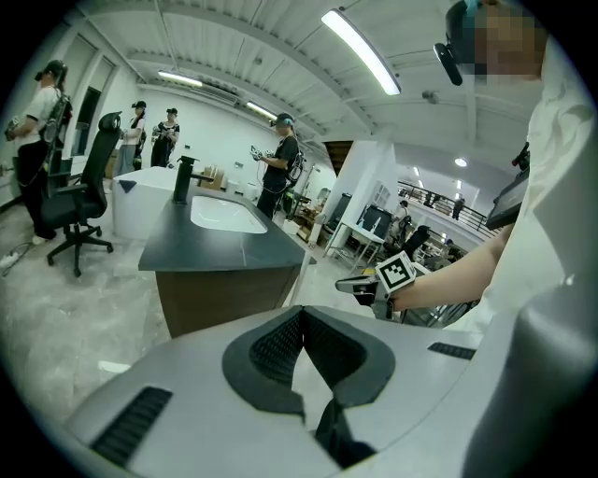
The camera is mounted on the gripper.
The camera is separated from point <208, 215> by 1.7 ft.
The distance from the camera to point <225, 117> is 10.3 ft.
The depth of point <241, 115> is 10.6 ft.
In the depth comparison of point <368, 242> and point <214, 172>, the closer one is point <368, 242>.
